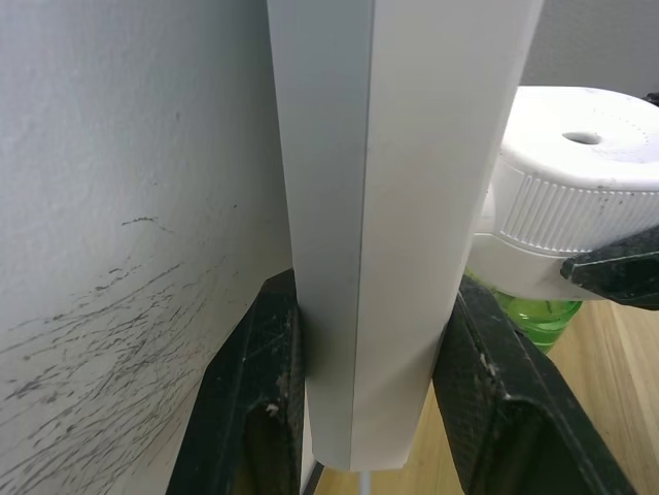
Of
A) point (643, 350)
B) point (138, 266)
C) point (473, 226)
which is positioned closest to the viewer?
point (473, 226)

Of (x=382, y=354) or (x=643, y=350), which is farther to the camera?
(x=643, y=350)

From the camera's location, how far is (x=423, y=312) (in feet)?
0.225

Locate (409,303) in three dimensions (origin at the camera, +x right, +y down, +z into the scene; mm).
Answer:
(13, 9, 67)

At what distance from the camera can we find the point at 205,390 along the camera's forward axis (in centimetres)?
6.2

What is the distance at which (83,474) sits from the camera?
8.9cm

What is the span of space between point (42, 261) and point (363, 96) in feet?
0.191

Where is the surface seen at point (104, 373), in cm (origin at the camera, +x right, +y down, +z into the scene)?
(-4.7, 2.7, 8.6)

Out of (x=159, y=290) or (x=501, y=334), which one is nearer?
(x=501, y=334)

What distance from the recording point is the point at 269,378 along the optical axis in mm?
60

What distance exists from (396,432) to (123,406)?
0.209 ft

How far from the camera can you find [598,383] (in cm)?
38.3

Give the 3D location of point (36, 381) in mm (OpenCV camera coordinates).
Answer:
(-52, 24, 73)

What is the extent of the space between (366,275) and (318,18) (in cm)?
3.6

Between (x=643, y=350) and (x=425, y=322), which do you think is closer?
(x=425, y=322)

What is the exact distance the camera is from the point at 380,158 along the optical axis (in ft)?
0.181

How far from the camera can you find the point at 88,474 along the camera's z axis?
90 mm

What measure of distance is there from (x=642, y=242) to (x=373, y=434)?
0.076m

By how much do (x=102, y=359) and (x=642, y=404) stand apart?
45.2 cm

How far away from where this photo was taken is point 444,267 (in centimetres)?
6.3

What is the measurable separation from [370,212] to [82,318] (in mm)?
58

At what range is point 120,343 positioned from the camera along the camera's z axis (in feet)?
0.283

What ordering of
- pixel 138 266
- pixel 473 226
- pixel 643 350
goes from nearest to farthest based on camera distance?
pixel 473 226 < pixel 138 266 < pixel 643 350
